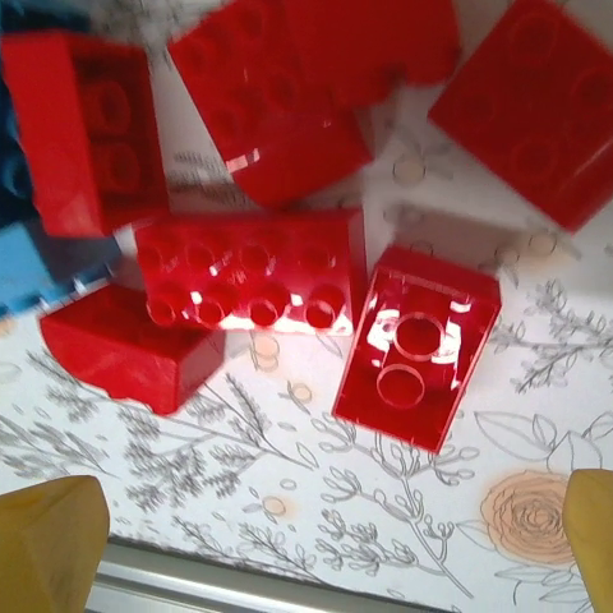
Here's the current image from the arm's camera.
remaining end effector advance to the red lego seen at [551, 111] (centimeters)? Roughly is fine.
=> The red lego seen at [551, 111] is 4 cm ahead.
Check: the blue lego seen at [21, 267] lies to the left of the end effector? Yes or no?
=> yes
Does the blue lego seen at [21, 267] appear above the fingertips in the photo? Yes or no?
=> Yes.
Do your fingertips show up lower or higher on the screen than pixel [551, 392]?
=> The fingertips are lower in the image.
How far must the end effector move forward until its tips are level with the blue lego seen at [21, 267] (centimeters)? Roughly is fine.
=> 6 cm from the fingertips.
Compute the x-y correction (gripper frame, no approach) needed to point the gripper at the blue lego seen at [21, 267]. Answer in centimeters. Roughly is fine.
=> In the gripper's frame, pointing the fingers straight at the blue lego seen at [21, 267] calls for a shift of 9 cm to the left and 2 cm up.
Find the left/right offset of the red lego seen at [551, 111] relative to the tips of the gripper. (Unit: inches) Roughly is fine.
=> Close to 2 in to the right.
